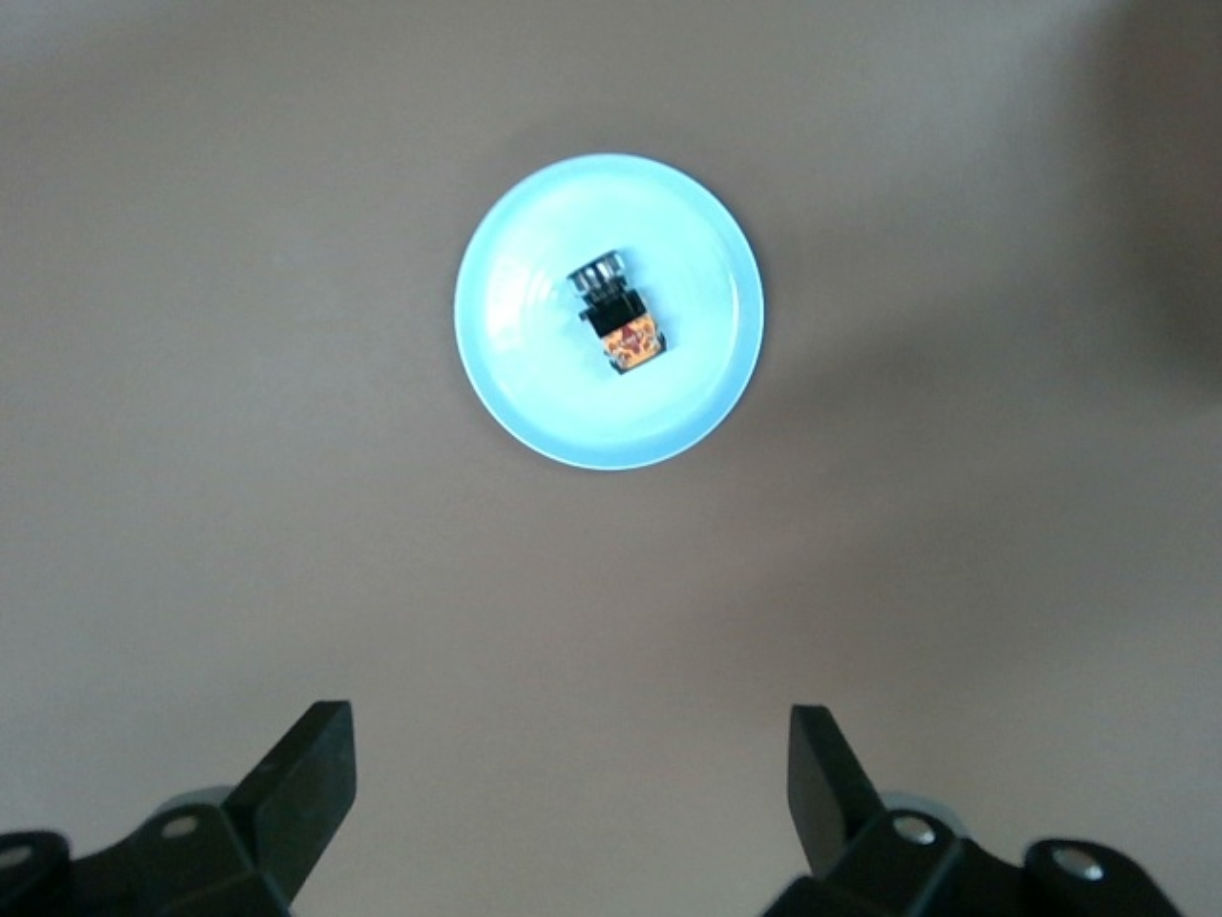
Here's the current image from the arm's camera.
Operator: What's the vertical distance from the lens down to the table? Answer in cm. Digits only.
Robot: 47.0
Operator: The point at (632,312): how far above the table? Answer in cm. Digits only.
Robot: 3.4
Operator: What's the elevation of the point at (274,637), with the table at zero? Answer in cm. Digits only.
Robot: 0.0
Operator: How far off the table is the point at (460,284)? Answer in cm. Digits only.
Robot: 2.0
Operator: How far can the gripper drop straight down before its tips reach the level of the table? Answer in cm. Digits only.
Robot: 32.4
